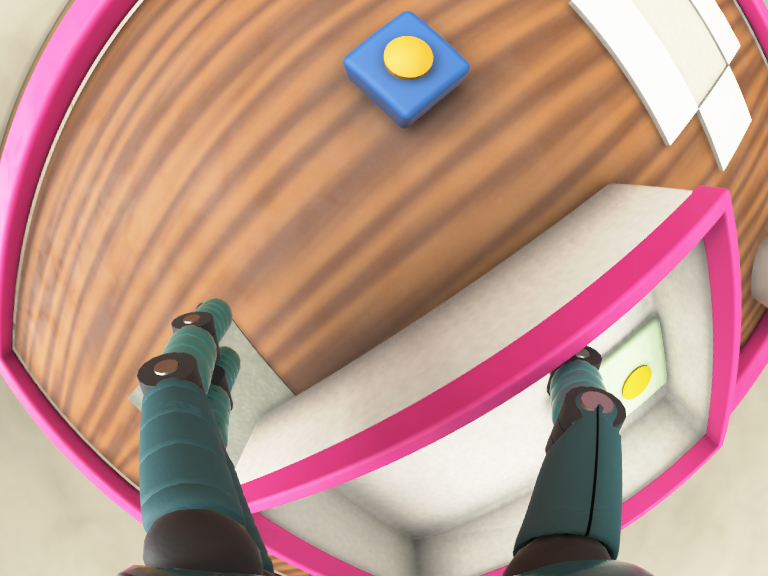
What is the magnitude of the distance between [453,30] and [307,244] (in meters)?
0.15

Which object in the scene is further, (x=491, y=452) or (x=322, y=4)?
(x=491, y=452)

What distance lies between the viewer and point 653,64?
0.12 metres

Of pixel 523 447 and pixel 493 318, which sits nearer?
pixel 493 318

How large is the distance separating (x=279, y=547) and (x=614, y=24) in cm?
39.6

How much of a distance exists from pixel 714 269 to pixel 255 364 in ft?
0.91

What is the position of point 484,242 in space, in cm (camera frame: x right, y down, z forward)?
(5.7, -2.6, 17.3)

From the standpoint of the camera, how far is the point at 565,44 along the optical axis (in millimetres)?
133

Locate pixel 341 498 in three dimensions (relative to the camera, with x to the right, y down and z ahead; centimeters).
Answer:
(-3.5, 17.6, 22.4)

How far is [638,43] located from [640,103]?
0.153 ft

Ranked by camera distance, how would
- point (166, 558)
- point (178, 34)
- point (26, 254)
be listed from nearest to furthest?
point (166, 558), point (178, 34), point (26, 254)

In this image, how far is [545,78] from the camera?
0.14m

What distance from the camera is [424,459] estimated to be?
0.22m

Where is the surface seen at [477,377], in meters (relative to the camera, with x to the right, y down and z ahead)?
(0.033, 0.032, 0.107)

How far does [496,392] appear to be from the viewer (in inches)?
3.76

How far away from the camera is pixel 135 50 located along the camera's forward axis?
12.8 cm

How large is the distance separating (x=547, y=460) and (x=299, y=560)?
177 millimetres

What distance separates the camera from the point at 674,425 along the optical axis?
0.18 meters

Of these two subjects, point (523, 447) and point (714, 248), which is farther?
point (523, 447)

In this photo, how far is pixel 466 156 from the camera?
15.9 cm

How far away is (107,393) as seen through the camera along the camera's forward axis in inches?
8.52

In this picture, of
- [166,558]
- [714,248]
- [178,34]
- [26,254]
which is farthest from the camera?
[26,254]

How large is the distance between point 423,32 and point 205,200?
0.495 feet
